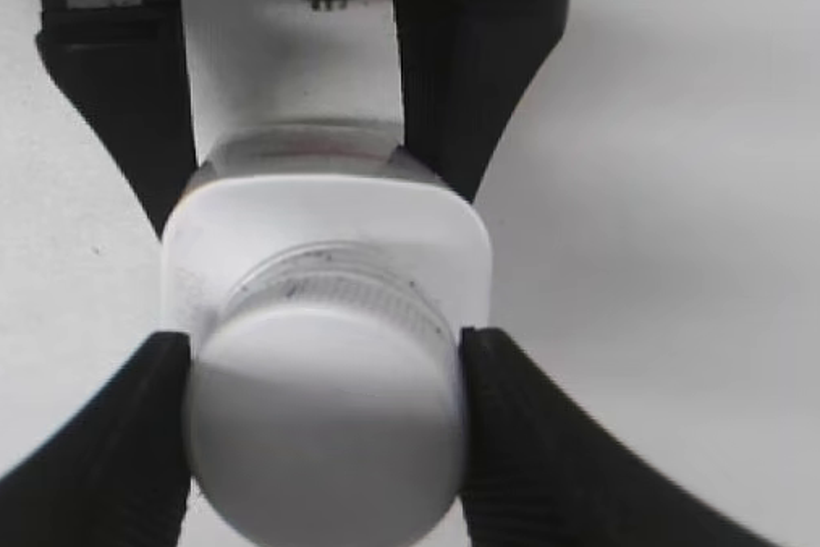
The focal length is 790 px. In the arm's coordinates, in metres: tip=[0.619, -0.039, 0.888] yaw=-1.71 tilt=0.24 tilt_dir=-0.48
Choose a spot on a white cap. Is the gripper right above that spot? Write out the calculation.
White cap: at (324, 442)
Going straight down, the gripper lands at: (327, 392)
Error right in the picture: about -0.004 m
Error up in the picture: about 0.006 m, after correcting for the viewing angle (in raw pixels, the point is below the landing spot)
Picture right, in the arm's axes = (cos(yaw), sin(yaw)) = (cos(-1.71), sin(-1.71)) = (-0.139, -0.990)
Picture up, in the arm's axes = (-sin(yaw), cos(yaw)) = (0.990, -0.139)
Move = error right * picture right + error up * picture up = -0.004 * (-0.139, -0.990) + 0.006 * (0.990, -0.139) = (0.006, 0.003) m
Goal = tip + move = (0.619, -0.039) + (0.006, 0.003) = (0.625, -0.036) m
Length of the move = sqrt(0.006^2 + 0.003^2) = 0.007 m
Lined up (within 0.02 m)? 0.007 < 0.02, so yes
